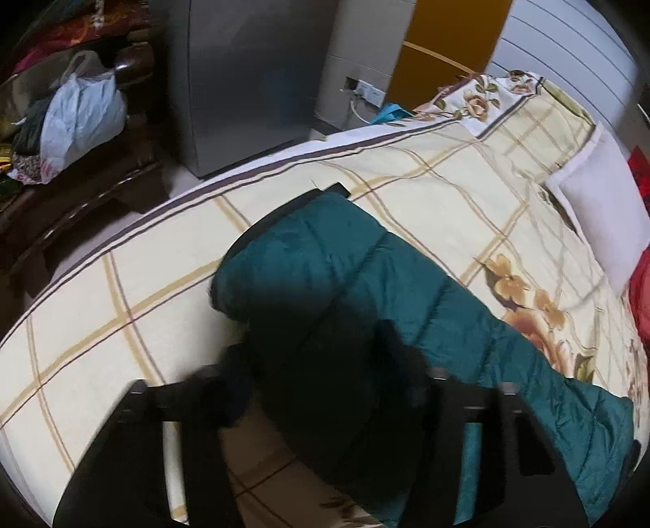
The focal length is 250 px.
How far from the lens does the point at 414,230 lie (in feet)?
0.615

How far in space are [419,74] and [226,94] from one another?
72.3 centimetres

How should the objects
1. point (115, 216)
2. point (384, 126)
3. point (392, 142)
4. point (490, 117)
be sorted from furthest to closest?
point (115, 216), point (490, 117), point (384, 126), point (392, 142)

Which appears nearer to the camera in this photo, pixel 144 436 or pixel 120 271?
pixel 144 436

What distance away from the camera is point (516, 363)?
0.378 ft

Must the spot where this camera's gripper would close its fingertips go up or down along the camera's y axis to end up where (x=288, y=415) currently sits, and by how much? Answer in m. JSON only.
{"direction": "down", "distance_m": 0.032}

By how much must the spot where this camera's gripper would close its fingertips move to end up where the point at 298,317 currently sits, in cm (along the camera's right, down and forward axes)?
(-1.0, -1.2, -2.1)

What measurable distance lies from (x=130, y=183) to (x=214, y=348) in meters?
0.754

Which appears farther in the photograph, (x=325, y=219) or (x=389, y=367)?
(x=325, y=219)

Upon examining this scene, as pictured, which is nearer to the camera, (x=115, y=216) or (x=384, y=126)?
(x=384, y=126)

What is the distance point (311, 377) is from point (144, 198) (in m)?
0.836

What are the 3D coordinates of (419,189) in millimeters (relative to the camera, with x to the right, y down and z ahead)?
(90, -70, 212)

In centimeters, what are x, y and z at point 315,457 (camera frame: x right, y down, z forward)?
(-0.3, 8.7, 8.9)

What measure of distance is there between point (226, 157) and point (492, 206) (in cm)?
83.9

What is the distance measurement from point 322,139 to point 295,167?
0.072 m

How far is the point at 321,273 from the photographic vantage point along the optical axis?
0.121 metres

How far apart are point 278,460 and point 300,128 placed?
1116 mm

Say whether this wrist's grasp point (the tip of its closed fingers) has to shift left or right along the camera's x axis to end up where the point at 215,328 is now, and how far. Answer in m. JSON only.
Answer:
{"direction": "left", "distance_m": 0.056}

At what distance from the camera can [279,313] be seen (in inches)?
4.25

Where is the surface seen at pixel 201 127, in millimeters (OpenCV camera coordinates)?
(-369, -424, 620)

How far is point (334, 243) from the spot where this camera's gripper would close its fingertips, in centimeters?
4.7

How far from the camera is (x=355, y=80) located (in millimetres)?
962

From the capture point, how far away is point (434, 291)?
0.438 feet

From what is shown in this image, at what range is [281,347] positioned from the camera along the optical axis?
0.105 m

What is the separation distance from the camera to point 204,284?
0.135 meters

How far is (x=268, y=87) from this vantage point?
67.3 centimetres

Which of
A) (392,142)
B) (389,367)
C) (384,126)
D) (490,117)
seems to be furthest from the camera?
(490,117)
